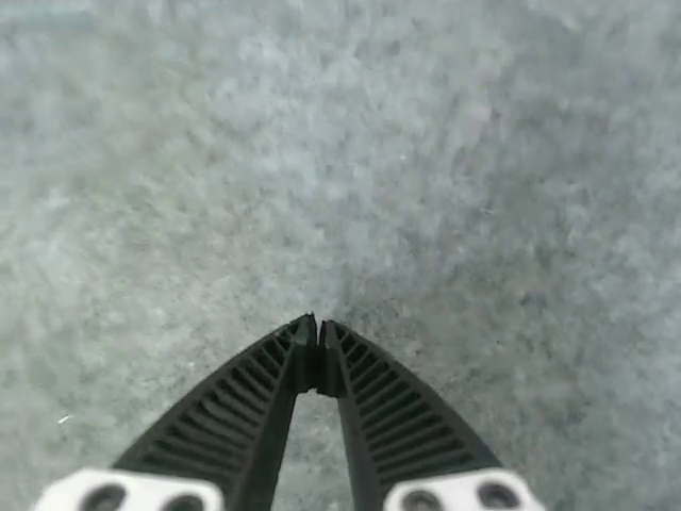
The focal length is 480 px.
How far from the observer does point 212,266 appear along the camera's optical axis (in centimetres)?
14.8

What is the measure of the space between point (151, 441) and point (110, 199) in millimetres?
92

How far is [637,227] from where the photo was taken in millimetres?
142

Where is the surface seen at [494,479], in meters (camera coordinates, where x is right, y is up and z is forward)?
(0.024, -0.035, 0.075)

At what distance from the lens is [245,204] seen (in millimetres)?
151

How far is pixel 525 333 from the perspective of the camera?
141 millimetres

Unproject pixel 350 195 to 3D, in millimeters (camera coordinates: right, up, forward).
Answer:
(5, 18, 149)

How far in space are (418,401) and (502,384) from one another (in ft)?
0.175

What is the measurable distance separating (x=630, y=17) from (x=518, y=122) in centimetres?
4.8

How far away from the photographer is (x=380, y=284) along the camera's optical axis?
0.146 metres

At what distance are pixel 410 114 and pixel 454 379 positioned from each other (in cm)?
8.0

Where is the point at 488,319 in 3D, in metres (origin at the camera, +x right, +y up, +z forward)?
(0.045, -0.020, 0.142)

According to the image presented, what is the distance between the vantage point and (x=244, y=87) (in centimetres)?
15.1

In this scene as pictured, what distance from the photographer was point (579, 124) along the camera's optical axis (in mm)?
144

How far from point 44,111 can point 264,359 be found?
4.38 inches

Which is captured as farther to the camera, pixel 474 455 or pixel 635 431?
pixel 635 431

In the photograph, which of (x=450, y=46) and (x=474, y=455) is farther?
(x=450, y=46)

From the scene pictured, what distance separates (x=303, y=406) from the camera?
0.146m

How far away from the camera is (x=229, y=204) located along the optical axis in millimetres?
151

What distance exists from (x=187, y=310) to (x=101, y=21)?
9.7 cm
